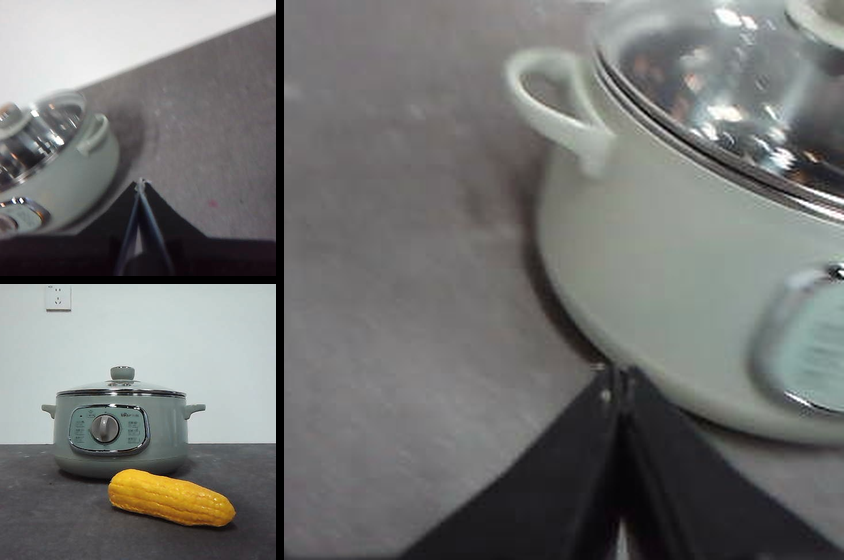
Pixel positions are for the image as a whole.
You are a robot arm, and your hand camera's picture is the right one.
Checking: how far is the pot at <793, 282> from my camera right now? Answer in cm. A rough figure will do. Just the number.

32

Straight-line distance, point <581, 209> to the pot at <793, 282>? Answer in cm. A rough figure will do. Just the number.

11

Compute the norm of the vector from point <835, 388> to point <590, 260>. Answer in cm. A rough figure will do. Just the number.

12

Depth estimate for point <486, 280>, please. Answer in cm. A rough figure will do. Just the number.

45

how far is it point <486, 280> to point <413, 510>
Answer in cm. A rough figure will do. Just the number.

14

